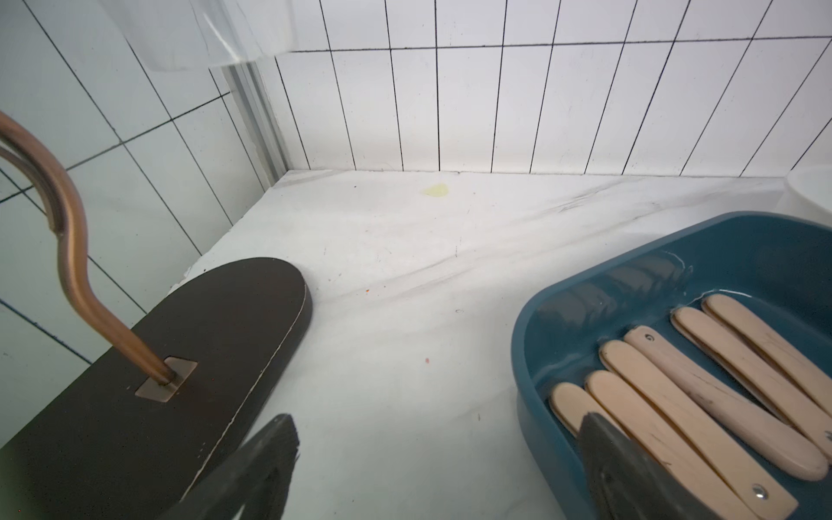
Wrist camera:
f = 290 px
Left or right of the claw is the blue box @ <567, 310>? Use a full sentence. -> With respect to the fingers, the blue box @ <567, 310> is located on the right.
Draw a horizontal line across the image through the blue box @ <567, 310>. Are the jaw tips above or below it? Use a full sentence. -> In the image, the jaw tips are below the blue box @ <567, 310>.
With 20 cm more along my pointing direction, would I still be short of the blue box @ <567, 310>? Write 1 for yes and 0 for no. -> 0
